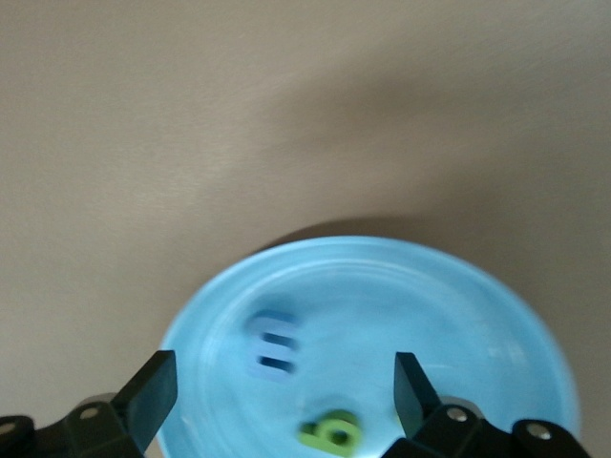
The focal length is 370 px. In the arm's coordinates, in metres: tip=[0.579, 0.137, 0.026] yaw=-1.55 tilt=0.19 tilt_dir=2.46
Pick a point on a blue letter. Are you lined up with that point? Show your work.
Blue letter: pixel (275, 343)
Going straight down, the gripper lands at: (294, 341)
Gap right in the picture ≈ -0.010 m
Gap up in the picture ≈ 0.000 m
Picture right, in the arm's axes = (cos(yaw), sin(yaw)) = (cos(-1.55), sin(-1.55)) = (0.021, -1.000)
Picture up, in the arm's axes = (-sin(yaw), cos(yaw)) = (1.000, 0.021)
Move = gap right × picture right + gap up × picture up = -0.010 × (0.021, -1.000) + 0.000 × (1.000, 0.021) = (0.000, 0.010) m
Goal = tip + move = (0.579, 0.137) + (0.000, 0.010) = (0.579, 0.147) m
Length of the move = √(0.000² + 0.010²) = 0.010 m
Lined up (within 0.02 m)? 0.010 < 0.02, so yes
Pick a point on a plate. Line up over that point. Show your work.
Plate: pixel (439, 316)
Going straight down, the gripper lands at: (294, 341)
Gap right in the picture ≈ 0.071 m
Gap up in the picture ≈ 0.017 m
Picture right, in the arm's axes = (cos(yaw), sin(yaw)) = (cos(-1.55), sin(-1.55)) = (0.021, -1.000)
Picture up, in the arm's axes = (-sin(yaw), cos(yaw)) = (1.000, 0.021)
Move = gap right × picture right + gap up × picture up = 0.071 × (0.021, -1.000) + 0.017 × (1.000, 0.021) = (0.018, -0.071) m
Goal = tip + move = (0.579, 0.137) + (0.018, -0.071) = (0.597, 0.066) m
Length of the move = √(0.018² + (-0.071)²) = 0.073 m
Lined up to begin with (within 0.02 m)? 0.073 ≥ 0.02, so no
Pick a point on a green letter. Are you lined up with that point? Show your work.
Green letter: pixel (331, 431)
Going straight down, the gripper lands at: (294, 341)
Gap right in the picture ≈ 0.019 m
Gap up in the picture ≈ -0.052 m
Picture right, in the arm's axes = (cos(yaw), sin(yaw)) = (cos(-1.55), sin(-1.55)) = (0.021, -1.000)
Picture up, in the arm's axes = (-sin(yaw), cos(yaw)) = (1.000, 0.021)
Move = gap right × picture right + gap up × picture up = 0.019 × (0.021, -1.000) + (-0.052) × (1.000, 0.021) = (-0.052, -0.020) m
Goal = tip + move = (0.579, 0.137) + (-0.052, -0.020) = (0.527, 0.117) m
Length of the move = √((-0.052)² + (-0.020)²) = 0.056 m
Lined up (within 0.02 m)? 0.056 ≥ 0.02, so no
